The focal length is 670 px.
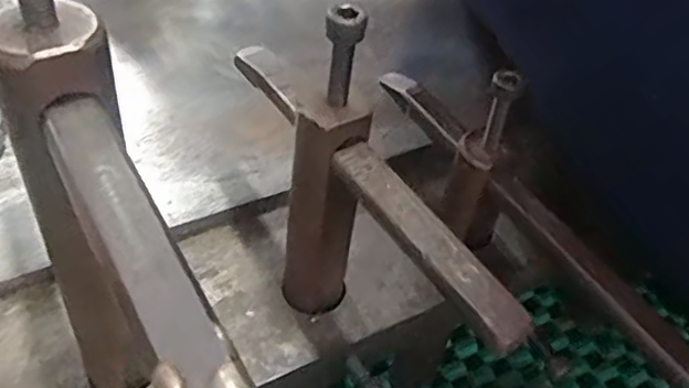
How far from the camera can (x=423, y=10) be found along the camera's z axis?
1.167ft

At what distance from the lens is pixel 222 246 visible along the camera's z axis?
9.42 inches

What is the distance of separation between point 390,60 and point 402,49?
12mm

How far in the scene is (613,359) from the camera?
38.3 centimetres

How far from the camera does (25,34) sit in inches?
4.57

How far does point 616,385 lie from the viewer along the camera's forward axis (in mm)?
372

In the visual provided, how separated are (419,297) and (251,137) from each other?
0.304ft

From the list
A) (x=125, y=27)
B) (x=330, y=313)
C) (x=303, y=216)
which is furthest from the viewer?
(x=125, y=27)

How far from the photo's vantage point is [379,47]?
0.320 metres

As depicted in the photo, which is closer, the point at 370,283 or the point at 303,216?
the point at 303,216

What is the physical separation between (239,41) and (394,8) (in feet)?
0.290

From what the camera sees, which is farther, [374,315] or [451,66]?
[451,66]

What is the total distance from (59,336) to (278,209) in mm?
86

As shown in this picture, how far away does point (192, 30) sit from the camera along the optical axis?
0.316 m

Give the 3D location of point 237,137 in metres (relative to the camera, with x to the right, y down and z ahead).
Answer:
(-0.042, -0.023, 0.267)

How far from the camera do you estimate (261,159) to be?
259 millimetres

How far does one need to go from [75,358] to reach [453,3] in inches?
10.26

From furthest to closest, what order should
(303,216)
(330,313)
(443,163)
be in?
(443,163)
(330,313)
(303,216)

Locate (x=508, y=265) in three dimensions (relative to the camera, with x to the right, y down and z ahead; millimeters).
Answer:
(61, 27, 251)

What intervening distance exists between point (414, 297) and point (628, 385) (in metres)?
0.205

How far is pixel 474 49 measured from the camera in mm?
334

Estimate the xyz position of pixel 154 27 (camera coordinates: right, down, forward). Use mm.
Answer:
(-89, -78, 312)
